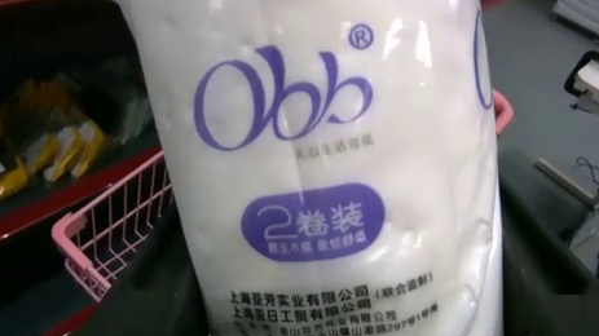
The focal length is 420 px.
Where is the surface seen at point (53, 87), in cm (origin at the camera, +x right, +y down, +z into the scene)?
(-52.3, -17.1, 91.3)

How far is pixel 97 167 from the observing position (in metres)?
0.868

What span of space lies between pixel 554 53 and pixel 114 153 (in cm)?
305.5

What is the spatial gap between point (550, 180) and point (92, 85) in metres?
2.084

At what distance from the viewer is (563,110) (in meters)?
2.519

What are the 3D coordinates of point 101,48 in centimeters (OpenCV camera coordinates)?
(-45.7, -27.5, 99.2)

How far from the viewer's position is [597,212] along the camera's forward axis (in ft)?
6.402

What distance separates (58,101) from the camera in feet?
2.937

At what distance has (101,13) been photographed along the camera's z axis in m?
0.940

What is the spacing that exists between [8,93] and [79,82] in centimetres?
13.8

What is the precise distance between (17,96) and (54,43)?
135 millimetres

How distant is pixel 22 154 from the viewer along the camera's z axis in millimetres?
824

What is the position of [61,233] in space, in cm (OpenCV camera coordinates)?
(-29.3, 8.1, 52.1)

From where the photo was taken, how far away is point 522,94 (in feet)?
8.271

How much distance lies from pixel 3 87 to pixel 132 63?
0.266 metres

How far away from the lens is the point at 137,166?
2.978 feet

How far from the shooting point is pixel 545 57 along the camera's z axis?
2855 mm
